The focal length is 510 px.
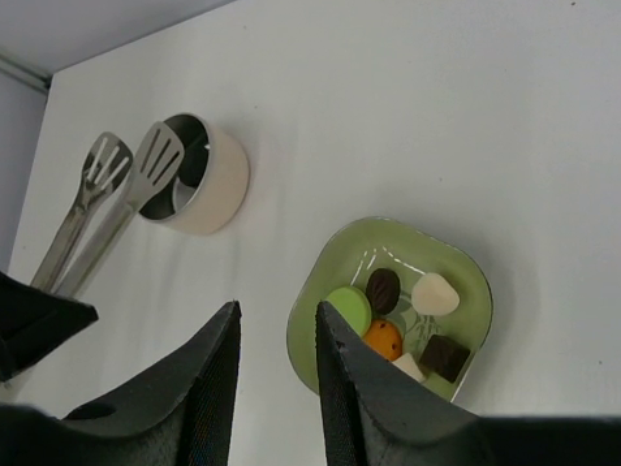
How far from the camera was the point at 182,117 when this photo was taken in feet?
1.676

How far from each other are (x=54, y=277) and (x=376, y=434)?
392 millimetres

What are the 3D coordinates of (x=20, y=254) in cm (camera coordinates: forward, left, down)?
(72.9, 42.8, 3.2)

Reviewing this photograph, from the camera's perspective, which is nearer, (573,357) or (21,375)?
(573,357)

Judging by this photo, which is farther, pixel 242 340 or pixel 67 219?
pixel 242 340

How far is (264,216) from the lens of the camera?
0.501m

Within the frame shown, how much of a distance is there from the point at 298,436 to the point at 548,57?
0.357 m

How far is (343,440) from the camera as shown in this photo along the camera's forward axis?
8.4 cm

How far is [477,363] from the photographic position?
0.363 metres

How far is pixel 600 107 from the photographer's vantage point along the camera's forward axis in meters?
0.365

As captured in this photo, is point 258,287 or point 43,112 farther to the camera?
point 43,112

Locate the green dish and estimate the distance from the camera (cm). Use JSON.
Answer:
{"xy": [479, 301], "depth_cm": 34.5}

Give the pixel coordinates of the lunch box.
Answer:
[205,175]

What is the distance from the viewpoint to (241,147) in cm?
53.1

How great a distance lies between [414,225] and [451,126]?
0.086m

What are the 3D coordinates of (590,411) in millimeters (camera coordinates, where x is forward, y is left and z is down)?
(320, -174, 111)

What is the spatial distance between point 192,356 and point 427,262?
29.9cm

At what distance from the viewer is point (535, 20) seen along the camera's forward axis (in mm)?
407

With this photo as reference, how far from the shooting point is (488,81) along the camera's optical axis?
41.5 centimetres

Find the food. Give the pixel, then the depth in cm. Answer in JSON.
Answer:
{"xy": [384, 287], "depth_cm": 40.0}
